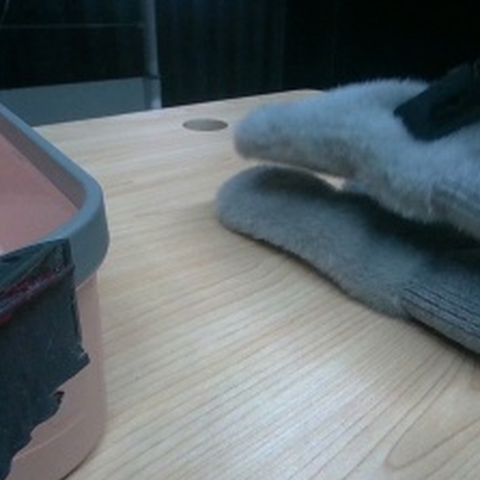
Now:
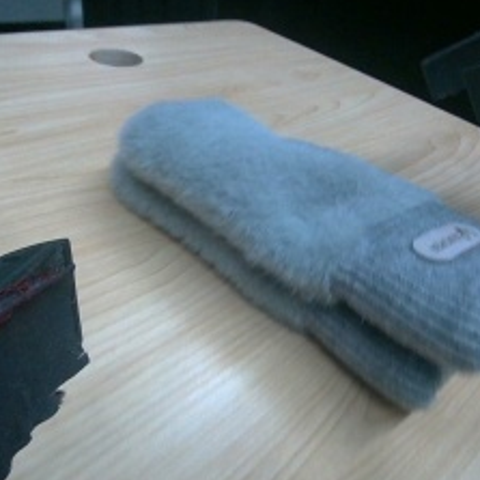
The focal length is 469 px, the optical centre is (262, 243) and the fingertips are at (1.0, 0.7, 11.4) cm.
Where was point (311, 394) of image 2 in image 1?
[414, 367]
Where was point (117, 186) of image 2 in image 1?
[223, 212]
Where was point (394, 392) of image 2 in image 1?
out of view
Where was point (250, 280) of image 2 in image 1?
[347, 272]
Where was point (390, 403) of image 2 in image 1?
out of view
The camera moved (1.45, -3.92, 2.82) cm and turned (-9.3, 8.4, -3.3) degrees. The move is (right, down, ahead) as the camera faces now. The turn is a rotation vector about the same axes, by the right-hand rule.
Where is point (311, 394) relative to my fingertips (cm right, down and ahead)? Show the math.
Same point in image 1: (414, 367)
Lens distortion: small
Without the rotation = (414, 367) rotated by (9.3, -8.4, 3.3) degrees = (333, 291)
Shift in y = 291 - 394 = -103 px
Pixels from centre = 291 - 243 = 48 px
Depth = (focal length * move down - pixels from centre * move ahead) / shift = (469 * (-3.92) - 48 * 2.82) / (-103) = (-1838.48 - 135.36) / (-103) = -1973.84 / (-103) = 19.2 cm
Right of the camera = (x - centre x) * depth / focal length = (311 - 262) * 19.2 / 469 = 2.0 cm
Down from the camera = (y - centre y) * depth / focal length = (394 - 243) * 19.2 / 469 = 6.2 cm
From the fingertips = (right, down, depth) - fingertips = (2.0, 6.2, 19.2) - (1.0, 0.7, 11.4) = (1.0, 5.5, 7.8) cm
Is that point where the fingertips would close? no
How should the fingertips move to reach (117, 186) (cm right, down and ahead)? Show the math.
Same point in image 1: (223, 212)
Lens distortion: small
Without the rotation = (223, 212) rotated by (9.3, -8.4, 3.3) degrees = (155, 128)
Shift in y = 128 - 186 = -58 px
Pixels from centre = 128 - 243 = -115 px
Depth = (focal length * move down - pixels from centre * move ahead) / shift = (469 * (-3.92) - (-115) * 2.82) / (-58) = (-1838.48 - (-324.3)) / (-58) = -1514.18 / (-58) = 26.1 cm
Right of the camera = (x - centre x) * depth / focal length = (117 - 262) * 26.1 / 469 = -8.1 cm
Down from the camera = (y - centre y) * depth / focal length = (186 - 243) * 26.1 / 469 = -3.2 cm
From the fingertips = (right, down, depth) - fingertips = (-8.1, -3.2, 26.1) - (1.0, 0.7, 11.4) = (-9.1, -3.9, 14.7) cm
Is that point where the fingertips would close? no
